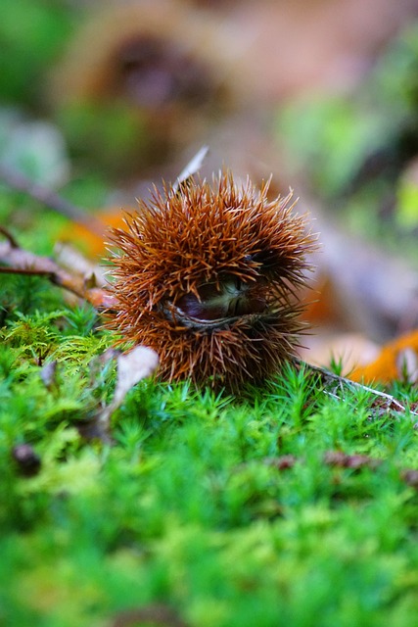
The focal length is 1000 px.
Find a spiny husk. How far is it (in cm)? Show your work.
Pixel: (211, 258)
Endpoints: (208, 379), (215, 177)
Apparent size = sqrt((215 - 208)**2 + (379 - 177)**2) = 202 px
Actual size ~ 6.0 cm
Distance from the camera = focal length * actual size / apparent size = 1000 * 6.0 / 202 = 29.7 cm
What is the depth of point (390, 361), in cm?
38.0
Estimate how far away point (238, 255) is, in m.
0.29
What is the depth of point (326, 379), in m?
0.31
